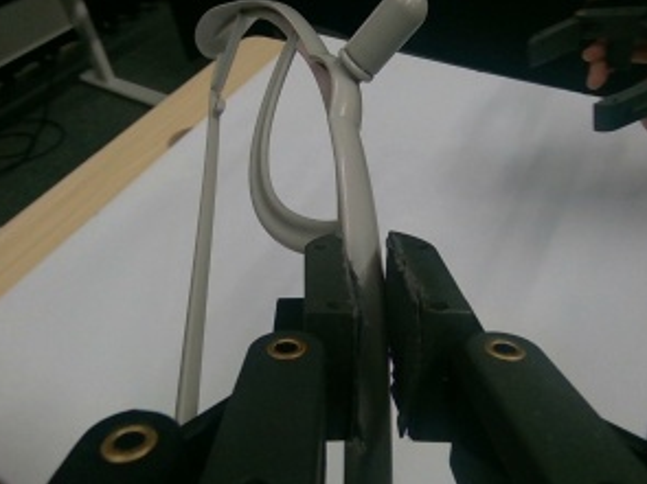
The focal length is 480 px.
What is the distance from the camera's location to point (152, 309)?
39.0 centimetres

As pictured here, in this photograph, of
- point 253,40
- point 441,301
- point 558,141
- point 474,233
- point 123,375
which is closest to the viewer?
point 441,301

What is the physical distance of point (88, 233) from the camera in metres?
0.447

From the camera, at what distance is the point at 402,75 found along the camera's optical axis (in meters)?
0.594

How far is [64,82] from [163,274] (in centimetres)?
191.8

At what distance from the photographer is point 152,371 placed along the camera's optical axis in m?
0.354

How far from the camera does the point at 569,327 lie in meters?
0.361

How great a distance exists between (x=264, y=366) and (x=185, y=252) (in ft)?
1.243

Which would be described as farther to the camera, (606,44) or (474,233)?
(474,233)

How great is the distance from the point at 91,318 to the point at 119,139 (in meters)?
0.269

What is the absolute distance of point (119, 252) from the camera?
0.430 meters

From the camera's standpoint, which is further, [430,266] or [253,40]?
[253,40]

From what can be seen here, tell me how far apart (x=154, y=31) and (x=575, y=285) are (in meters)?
2.294

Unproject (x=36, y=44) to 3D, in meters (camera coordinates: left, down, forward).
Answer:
(0.992, -0.682, 1.637)

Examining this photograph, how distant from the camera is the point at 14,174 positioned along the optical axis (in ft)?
5.250

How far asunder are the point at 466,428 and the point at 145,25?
2557mm

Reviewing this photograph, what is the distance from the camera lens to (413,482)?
29.7 centimetres

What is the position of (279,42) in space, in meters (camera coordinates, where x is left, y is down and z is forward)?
(0.065, -0.294, 0.702)

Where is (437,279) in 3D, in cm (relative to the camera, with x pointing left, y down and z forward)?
(-2.0, 0.7, 8.5)

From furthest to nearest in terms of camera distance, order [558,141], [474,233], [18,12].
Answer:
[18,12], [558,141], [474,233]

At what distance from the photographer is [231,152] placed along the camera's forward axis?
515 millimetres

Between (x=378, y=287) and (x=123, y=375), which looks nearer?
(x=378, y=287)

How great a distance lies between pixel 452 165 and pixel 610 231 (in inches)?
6.11
